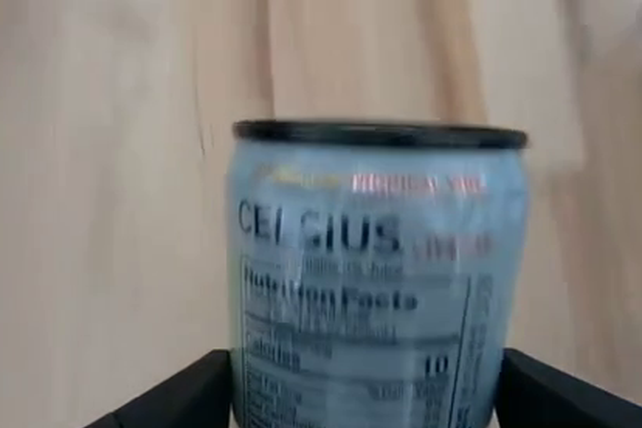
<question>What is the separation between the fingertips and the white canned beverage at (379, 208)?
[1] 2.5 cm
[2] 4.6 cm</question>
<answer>[2]</answer>
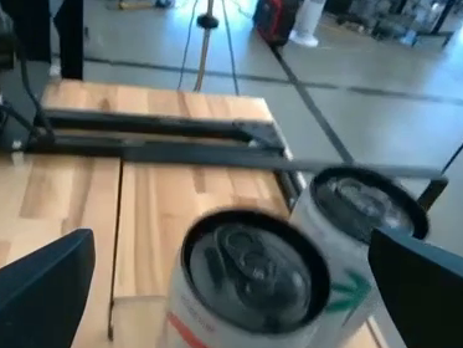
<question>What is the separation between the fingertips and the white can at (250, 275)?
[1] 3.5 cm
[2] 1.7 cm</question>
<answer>[1]</answer>
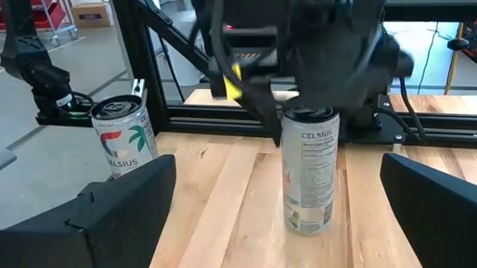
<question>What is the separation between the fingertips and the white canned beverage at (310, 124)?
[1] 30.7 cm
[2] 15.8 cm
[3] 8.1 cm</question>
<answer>[2]</answer>
